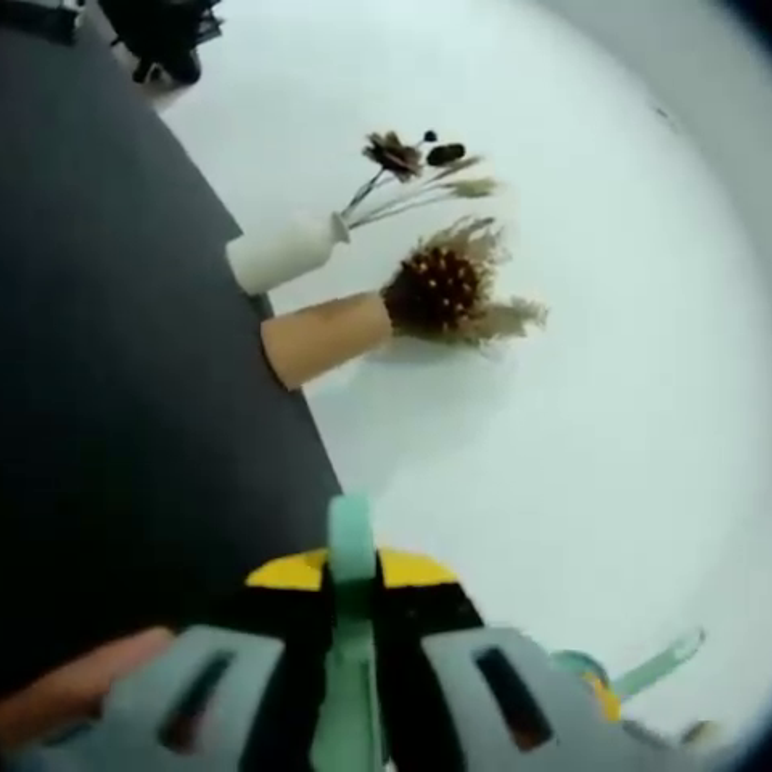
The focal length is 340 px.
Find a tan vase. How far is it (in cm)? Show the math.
Pixel: (307, 341)
Endpoints: (316, 306), (337, 363)
Apparent span = sqrt((337 - 316)**2 + (363 - 306)**2) = 61 px
Real span ~ 6.8 cm
Depth = focal length * real span / apparent span = 340 * 6.8 / 61 = 37.9 cm
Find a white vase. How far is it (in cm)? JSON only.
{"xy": [271, 258], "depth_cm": 34.7}
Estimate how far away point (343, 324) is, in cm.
36.0
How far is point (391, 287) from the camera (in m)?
0.384
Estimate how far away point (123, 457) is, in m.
0.096
